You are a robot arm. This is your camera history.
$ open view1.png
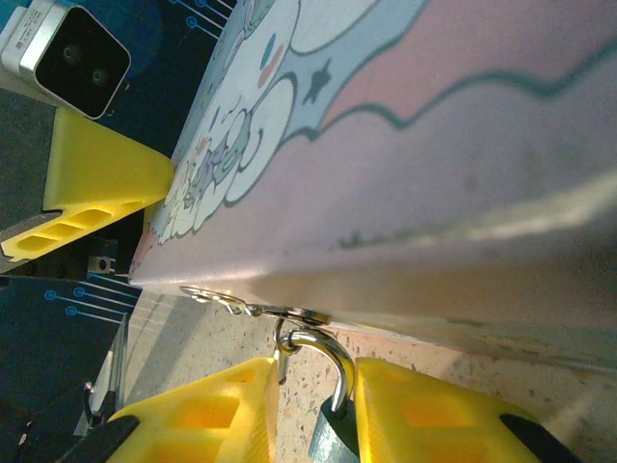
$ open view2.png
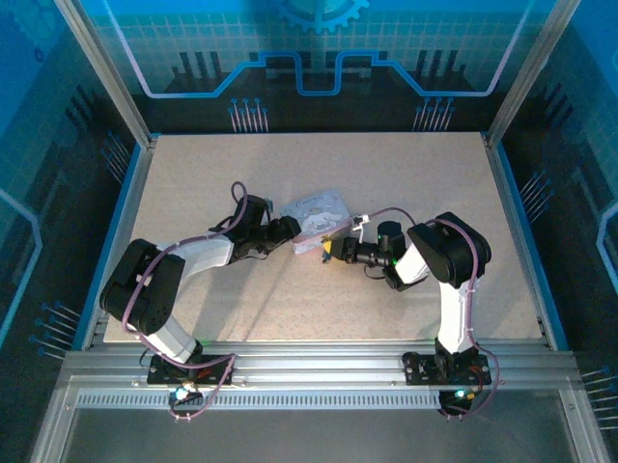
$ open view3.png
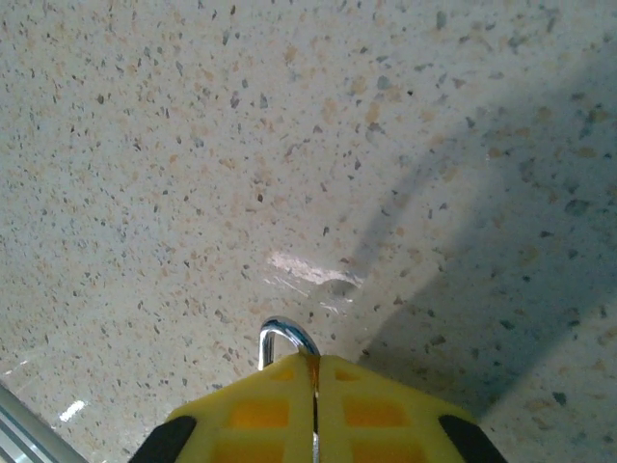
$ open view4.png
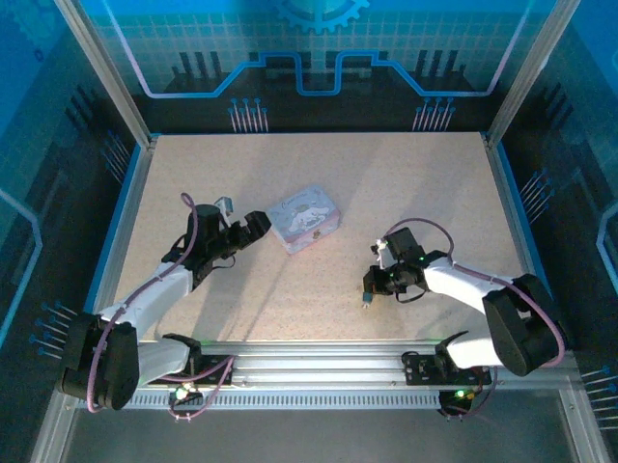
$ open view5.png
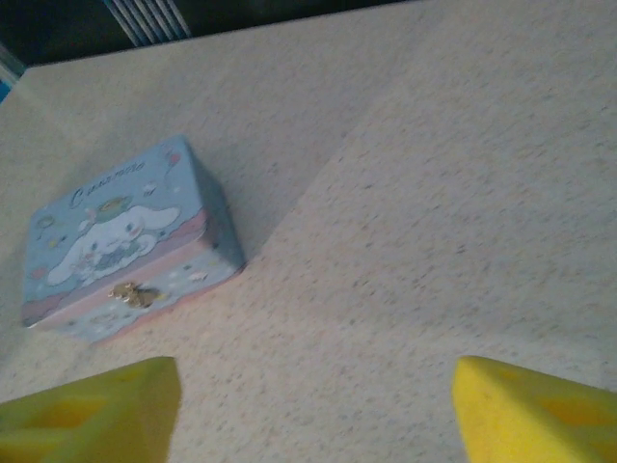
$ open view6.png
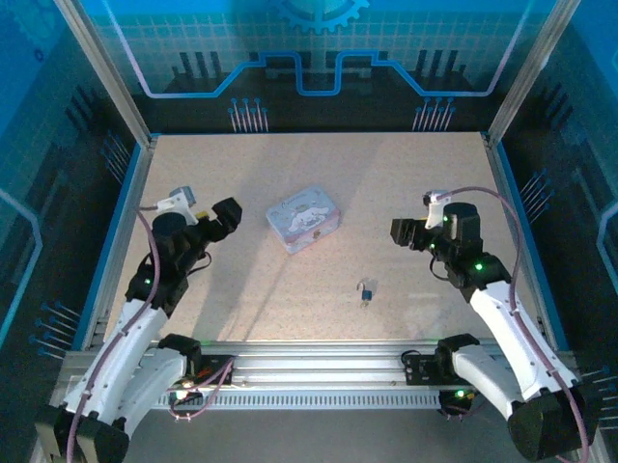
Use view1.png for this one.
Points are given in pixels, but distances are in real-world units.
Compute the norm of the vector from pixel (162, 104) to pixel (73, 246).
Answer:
~53.9 cm
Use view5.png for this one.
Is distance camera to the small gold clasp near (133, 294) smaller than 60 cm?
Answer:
yes
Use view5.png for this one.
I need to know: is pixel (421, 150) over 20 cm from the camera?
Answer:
yes
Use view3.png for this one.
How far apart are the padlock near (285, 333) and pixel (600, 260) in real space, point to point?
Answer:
~7.6 cm
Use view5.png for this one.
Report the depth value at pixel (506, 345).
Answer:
~25.7 cm
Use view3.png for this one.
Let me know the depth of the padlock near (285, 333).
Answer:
~10.8 cm
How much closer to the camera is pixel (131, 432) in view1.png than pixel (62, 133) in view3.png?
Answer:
9.0 cm
